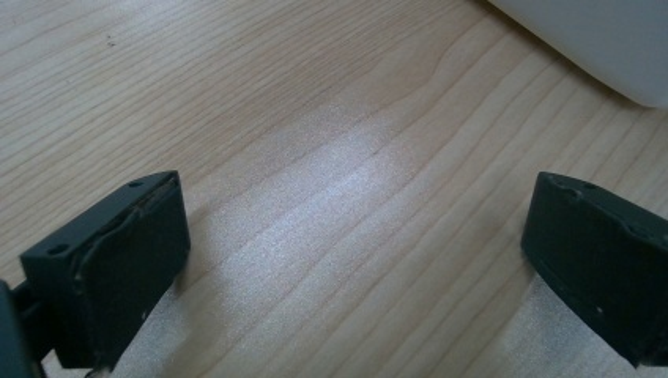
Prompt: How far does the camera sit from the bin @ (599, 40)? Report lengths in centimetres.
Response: 11 centimetres

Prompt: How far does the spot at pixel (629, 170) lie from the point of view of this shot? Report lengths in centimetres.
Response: 11 centimetres

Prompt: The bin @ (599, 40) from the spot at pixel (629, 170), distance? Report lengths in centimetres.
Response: 4 centimetres

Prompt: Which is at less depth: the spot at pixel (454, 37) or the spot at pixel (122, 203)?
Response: the spot at pixel (122, 203)

